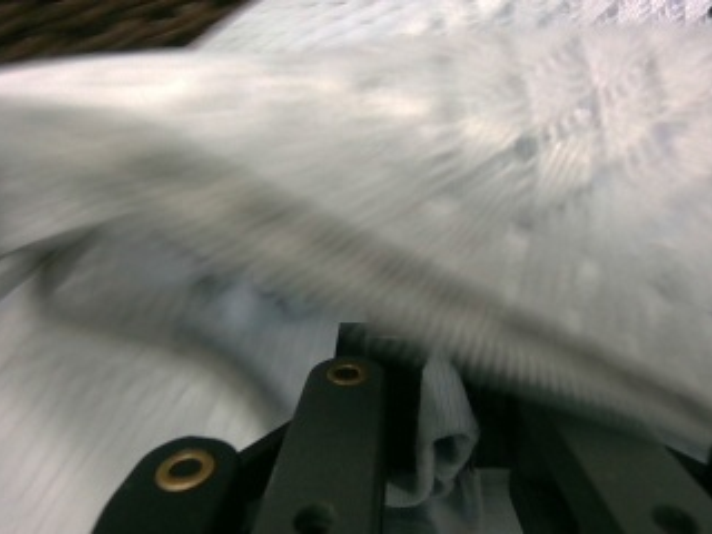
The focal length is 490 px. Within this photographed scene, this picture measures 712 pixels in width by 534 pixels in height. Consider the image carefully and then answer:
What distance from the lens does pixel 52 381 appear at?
0.108 metres

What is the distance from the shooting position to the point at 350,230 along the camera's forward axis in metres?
0.103

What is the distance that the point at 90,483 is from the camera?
0.094 meters

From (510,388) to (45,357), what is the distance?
0.101 metres

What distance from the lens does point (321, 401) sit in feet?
0.223

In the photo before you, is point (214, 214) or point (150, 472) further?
point (214, 214)

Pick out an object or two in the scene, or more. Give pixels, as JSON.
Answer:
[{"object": "mesh", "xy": [439, 439]}]

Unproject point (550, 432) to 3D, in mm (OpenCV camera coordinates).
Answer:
(26, 22, 63)

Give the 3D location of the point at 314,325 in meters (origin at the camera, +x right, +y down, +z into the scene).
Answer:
(-0.009, 0.013, 0.107)

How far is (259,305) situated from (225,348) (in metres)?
0.012

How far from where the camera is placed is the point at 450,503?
7.8 centimetres

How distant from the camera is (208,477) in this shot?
0.189 feet

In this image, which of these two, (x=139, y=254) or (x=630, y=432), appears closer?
(x=630, y=432)

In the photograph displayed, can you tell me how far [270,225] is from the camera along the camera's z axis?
107 millimetres

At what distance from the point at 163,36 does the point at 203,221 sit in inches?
3.63

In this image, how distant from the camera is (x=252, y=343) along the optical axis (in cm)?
10.8

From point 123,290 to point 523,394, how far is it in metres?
0.098

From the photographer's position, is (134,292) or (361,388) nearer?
(361,388)
